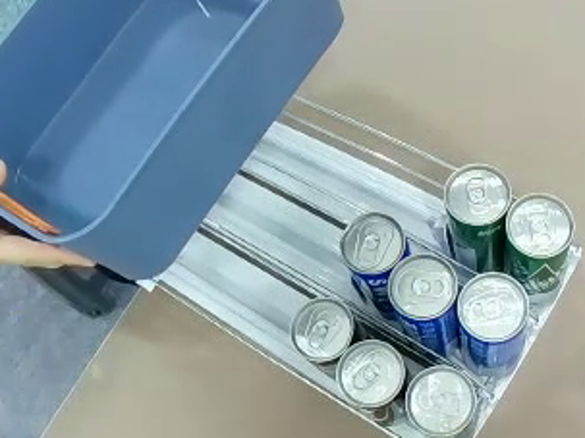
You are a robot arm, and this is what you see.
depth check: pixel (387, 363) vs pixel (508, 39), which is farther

Pixel (508, 39).

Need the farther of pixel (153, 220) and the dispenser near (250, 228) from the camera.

The dispenser near (250, 228).

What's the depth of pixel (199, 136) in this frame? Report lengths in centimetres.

About 44 cm.

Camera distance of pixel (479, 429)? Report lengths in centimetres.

About 58 cm.

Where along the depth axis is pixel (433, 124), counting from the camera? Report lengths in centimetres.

About 71 cm.

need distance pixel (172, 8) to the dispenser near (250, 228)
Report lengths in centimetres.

About 24 cm.

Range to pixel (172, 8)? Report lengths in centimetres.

About 59 cm.

